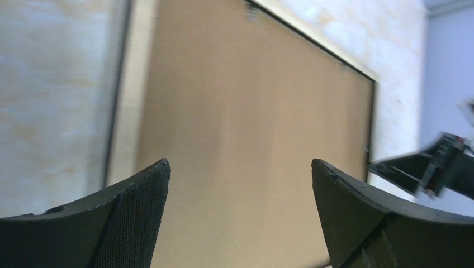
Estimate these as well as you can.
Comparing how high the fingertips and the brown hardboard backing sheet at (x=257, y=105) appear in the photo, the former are lower.
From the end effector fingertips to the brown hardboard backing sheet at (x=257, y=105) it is 13.2 centimeters.
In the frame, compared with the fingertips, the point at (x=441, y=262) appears lower.
